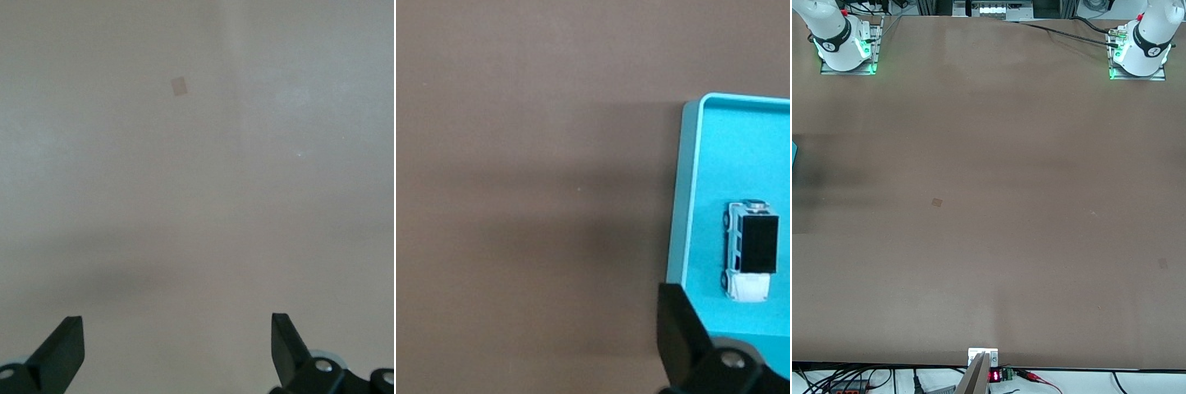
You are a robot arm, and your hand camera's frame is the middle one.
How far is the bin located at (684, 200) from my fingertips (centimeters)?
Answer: Approximately 38.7 cm.
